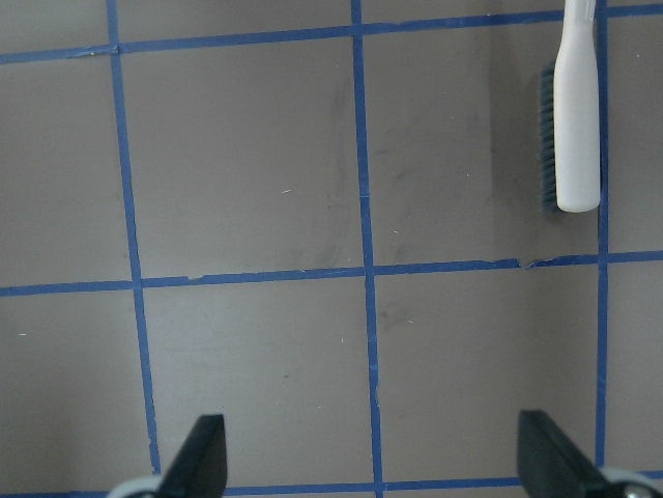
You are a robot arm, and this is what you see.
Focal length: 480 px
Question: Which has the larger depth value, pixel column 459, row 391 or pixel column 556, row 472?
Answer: Pixel column 459, row 391

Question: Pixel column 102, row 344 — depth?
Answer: 51.9 centimeters

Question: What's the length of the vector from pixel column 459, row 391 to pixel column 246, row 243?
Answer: 27.5 centimeters

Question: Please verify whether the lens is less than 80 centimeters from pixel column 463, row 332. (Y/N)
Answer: Y

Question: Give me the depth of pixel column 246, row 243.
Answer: 50.0 centimeters

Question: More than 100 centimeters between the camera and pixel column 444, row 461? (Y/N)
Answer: N

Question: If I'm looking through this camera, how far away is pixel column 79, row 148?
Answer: 49.4 centimeters

